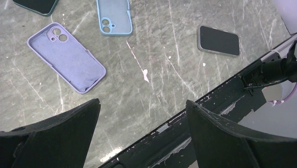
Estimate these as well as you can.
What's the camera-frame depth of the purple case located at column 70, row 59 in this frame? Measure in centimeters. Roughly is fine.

32 centimeters

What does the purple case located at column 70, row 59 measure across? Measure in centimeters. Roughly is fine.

8 centimeters

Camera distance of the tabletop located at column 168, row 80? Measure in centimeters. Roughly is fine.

38 centimeters

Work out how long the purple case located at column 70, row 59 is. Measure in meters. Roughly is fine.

0.15 meters

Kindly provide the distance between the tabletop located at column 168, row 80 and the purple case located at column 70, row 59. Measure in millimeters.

230 millimeters

